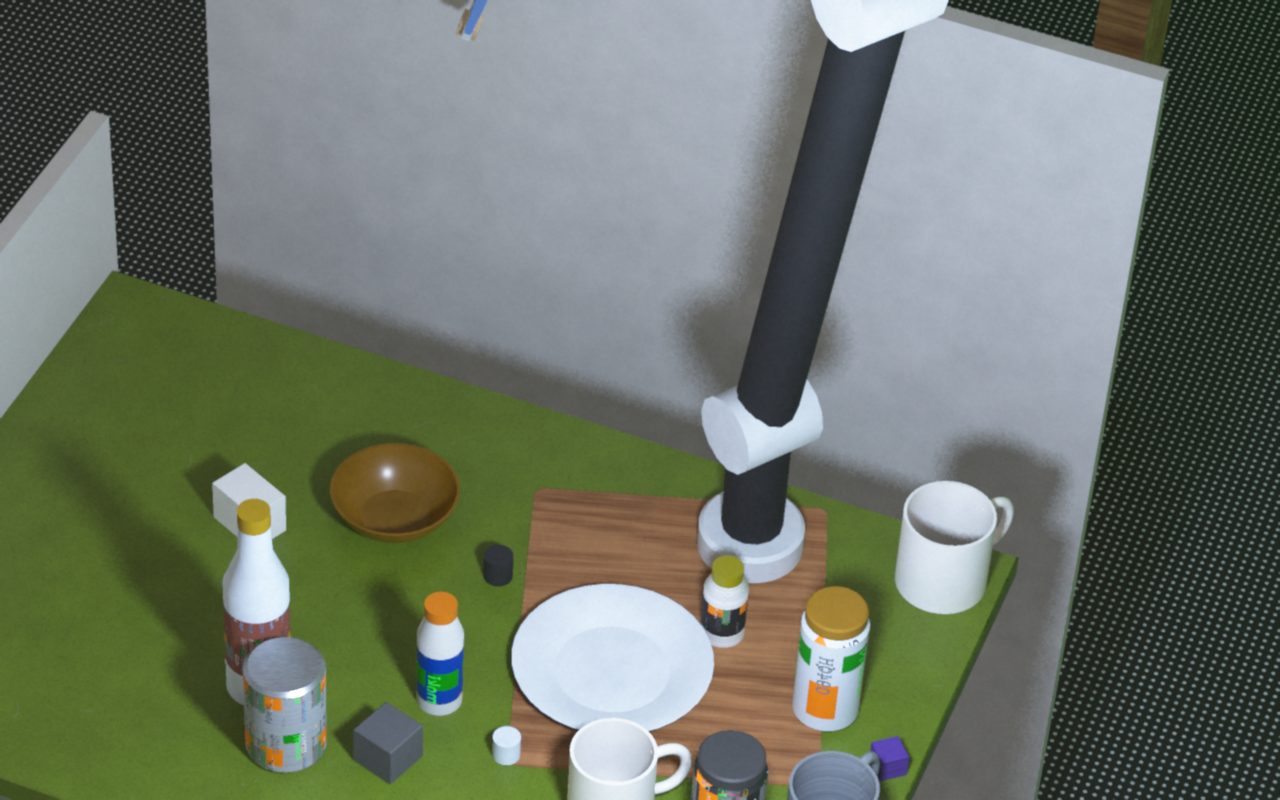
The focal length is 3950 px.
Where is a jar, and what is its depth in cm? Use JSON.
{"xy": [831, 659], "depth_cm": 358.5}
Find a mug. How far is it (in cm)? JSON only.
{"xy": [948, 545], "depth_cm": 383.2}
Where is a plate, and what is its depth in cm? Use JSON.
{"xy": [612, 657], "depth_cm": 370.9}
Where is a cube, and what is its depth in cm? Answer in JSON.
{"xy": [890, 758], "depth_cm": 360.8}
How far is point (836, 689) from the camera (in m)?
3.61
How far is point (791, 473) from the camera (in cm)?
427.0
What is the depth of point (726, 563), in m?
3.69
